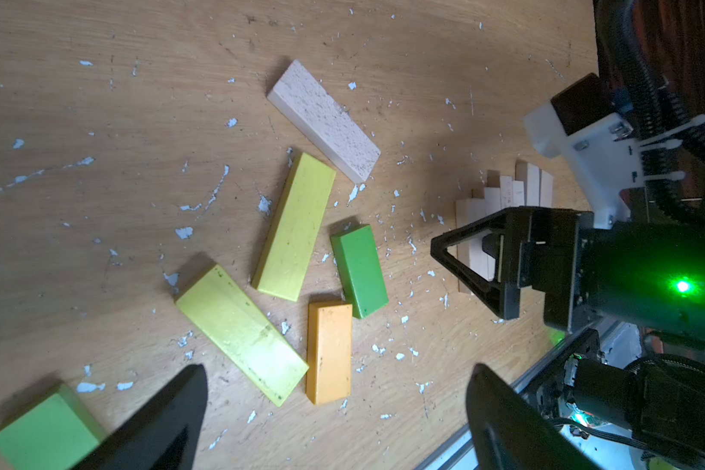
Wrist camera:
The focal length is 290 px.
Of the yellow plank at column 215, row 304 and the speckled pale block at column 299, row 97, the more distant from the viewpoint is the speckled pale block.
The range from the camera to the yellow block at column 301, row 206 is eight inches.
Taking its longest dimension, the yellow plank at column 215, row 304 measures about three inches.
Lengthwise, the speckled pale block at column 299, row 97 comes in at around four inches.
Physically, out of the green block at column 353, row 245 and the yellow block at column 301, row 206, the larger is the yellow block.
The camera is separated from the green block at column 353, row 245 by eight inches.
